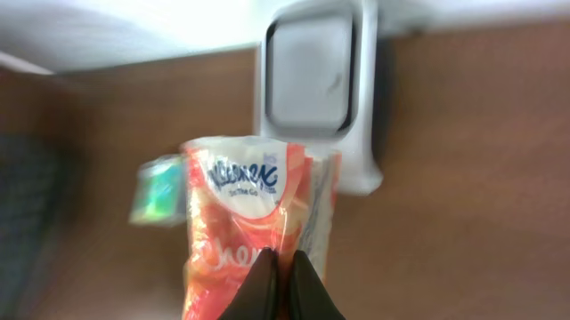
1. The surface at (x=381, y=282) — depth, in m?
0.21
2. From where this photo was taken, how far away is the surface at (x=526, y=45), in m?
0.19
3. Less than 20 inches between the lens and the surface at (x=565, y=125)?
Yes.
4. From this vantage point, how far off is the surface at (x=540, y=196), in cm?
17
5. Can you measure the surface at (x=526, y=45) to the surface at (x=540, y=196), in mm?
102
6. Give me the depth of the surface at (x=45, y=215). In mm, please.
500
